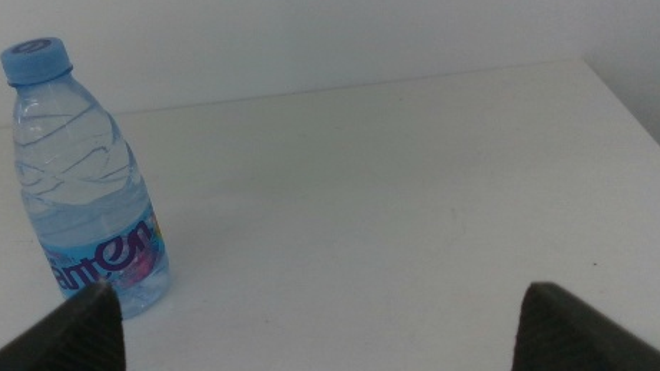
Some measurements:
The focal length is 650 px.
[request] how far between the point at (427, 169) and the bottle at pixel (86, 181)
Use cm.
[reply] 25.6 centimetres
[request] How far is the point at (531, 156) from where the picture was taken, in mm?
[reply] 491 millimetres
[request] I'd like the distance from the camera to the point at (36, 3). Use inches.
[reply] 22.9 inches
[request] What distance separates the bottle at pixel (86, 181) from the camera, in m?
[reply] 0.331 metres
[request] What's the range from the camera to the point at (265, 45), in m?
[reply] 0.612 metres
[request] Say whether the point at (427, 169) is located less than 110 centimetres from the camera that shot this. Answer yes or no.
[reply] Yes
